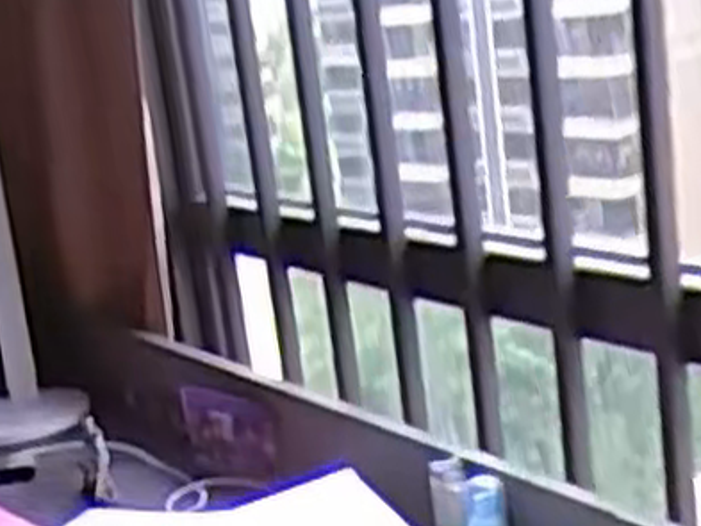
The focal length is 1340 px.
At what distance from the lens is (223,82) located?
176.8 centimetres

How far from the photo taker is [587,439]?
1.334 m

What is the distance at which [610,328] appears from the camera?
3.759 ft

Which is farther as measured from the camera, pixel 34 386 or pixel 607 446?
pixel 34 386

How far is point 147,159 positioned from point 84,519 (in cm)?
58.3

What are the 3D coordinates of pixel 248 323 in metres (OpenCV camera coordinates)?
(-0.139, 0.083, 1.843)

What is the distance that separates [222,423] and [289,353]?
0.247m

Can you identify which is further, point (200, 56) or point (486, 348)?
point (200, 56)

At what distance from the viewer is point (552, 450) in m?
1.391

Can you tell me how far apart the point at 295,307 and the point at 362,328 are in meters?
0.154

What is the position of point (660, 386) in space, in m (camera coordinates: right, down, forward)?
(0.273, 0.108, 1.163)

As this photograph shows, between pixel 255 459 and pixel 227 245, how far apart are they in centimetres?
37.5

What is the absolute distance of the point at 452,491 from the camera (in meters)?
1.129

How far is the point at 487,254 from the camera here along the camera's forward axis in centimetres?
127.4

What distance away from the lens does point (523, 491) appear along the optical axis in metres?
1.074

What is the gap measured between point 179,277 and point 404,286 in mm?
616

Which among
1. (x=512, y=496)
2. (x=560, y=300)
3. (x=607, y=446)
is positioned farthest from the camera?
(x=607, y=446)

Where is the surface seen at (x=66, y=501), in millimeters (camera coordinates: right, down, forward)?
(-314, 265, 1504)

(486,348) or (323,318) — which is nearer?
(486,348)

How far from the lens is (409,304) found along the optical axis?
1.420 meters

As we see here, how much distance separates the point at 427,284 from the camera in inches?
54.07

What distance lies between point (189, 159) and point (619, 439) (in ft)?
2.653

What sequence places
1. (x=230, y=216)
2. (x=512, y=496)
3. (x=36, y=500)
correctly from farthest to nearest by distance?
1. (x=230, y=216)
2. (x=36, y=500)
3. (x=512, y=496)
